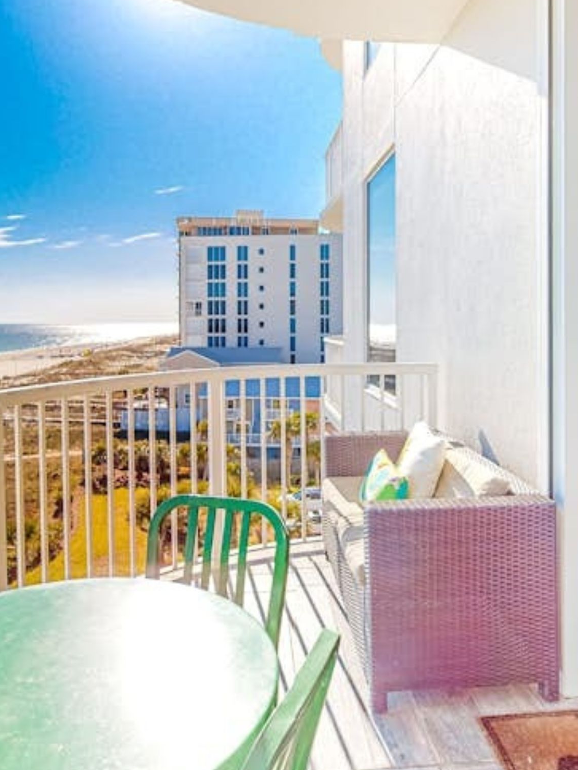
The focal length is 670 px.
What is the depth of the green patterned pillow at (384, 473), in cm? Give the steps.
Endpoints: (382, 450), (382, 502)
Actual size ≈ 22.0 cm
Size in pixels = 502 - 450 = 52 px
Distance = focal length · actual size / size in pixels = 670 · 22.0 / 52 = 283.5 cm
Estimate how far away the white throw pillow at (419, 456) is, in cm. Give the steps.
Endpoints: (433, 430), (409, 498)
Actual size ≈ 30.8 cm
Size in pixels = √((433 - 409)² + (498 - 430)²) = 72 px
Distance = focal length · actual size / size in pixels = 670 · 30.8 / 72 = 286.6 cm
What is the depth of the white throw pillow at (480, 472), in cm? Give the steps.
Endpoints: (449, 448), (513, 494)
Actual size ≈ 30.2 cm
Size in pixels = √((513 - 449)² + (494 - 448)²) = 79 px
Distance = focal length · actual size / size in pixels = 670 · 30.2 / 79 = 256.1 cm
